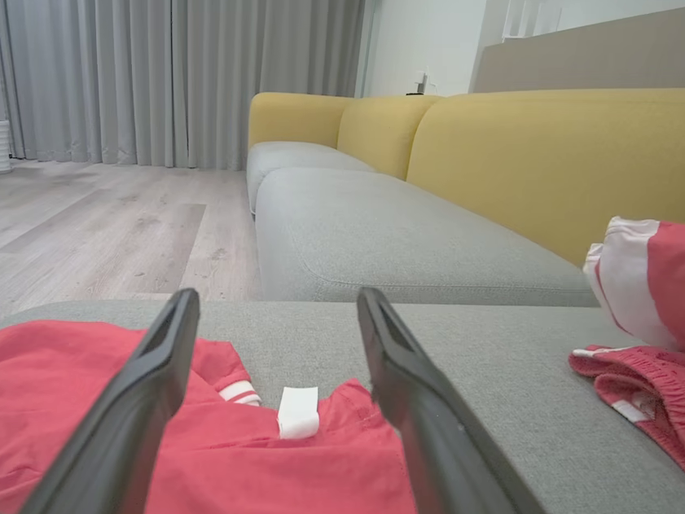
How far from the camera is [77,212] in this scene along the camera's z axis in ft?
6.084

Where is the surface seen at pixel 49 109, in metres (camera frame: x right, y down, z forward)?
(-2.440, -1.253, 2.987)

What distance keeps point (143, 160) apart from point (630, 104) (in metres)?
3.448

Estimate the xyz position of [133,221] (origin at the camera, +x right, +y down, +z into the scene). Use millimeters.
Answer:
(-1015, -175, 1810)

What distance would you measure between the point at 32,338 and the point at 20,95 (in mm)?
3868

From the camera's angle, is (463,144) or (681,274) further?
(463,144)

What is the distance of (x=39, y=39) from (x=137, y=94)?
2.744 feet

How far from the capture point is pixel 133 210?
1.997 metres

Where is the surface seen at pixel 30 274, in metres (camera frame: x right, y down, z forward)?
(-1.038, 0.054, 1.171)

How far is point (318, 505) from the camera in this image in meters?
0.191

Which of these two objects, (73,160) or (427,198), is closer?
(427,198)

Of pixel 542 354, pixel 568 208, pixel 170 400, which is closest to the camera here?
pixel 170 400

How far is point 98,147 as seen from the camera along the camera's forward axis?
3196 millimetres

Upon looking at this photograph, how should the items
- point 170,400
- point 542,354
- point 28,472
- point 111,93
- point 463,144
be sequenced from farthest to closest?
point 111,93
point 463,144
point 542,354
point 28,472
point 170,400

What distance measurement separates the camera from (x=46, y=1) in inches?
107.75

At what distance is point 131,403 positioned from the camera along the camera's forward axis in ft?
0.209

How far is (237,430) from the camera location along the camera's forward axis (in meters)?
0.221

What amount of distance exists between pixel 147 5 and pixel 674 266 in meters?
3.755

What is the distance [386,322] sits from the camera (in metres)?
0.100

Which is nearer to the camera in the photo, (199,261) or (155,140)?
(199,261)

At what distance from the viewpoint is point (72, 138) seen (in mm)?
3107

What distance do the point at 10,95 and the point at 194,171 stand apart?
1630 mm

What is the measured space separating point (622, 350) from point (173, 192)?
8.334 ft
